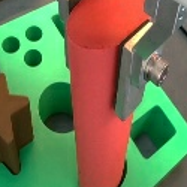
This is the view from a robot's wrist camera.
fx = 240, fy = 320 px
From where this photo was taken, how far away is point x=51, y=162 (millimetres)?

231 millimetres

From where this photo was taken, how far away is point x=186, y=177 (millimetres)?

298 millimetres

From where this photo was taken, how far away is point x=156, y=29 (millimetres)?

115 millimetres

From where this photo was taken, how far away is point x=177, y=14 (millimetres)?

101 millimetres

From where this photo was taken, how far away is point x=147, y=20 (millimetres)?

133 millimetres

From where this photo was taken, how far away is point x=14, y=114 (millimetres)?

197 millimetres

